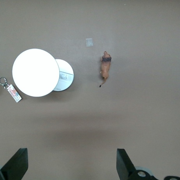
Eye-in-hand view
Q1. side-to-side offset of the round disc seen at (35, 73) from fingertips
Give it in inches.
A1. Left 4 inches

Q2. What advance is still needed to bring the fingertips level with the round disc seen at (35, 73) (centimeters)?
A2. Around 22 centimeters

